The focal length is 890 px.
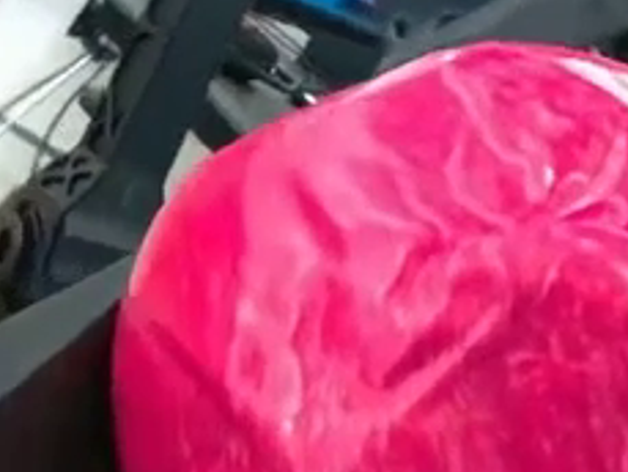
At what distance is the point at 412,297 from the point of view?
0.07 m

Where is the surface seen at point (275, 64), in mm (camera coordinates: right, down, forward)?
(-37, -173, 889)

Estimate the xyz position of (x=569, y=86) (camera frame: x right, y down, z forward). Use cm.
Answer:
(2.4, -1.4, 8.0)

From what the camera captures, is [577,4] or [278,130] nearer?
[278,130]

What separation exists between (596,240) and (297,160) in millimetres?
28

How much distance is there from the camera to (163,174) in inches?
18.85

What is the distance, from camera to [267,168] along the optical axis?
0.08m

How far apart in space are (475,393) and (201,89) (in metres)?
0.42

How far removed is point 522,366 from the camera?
7.0 cm

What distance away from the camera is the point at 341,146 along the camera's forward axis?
82 mm

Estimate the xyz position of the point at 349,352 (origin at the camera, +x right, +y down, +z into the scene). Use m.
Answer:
(0.003, 0.009, 0.073)

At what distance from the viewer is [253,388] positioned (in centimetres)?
7.5

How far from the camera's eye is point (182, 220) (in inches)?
3.37

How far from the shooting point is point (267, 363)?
0.246 feet

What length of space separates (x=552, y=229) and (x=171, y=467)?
0.124 ft

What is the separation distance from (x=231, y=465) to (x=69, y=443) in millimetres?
19

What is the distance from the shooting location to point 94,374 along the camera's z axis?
8.9 centimetres

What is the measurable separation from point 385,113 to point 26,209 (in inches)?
16.99

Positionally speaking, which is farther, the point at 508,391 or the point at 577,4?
the point at 577,4
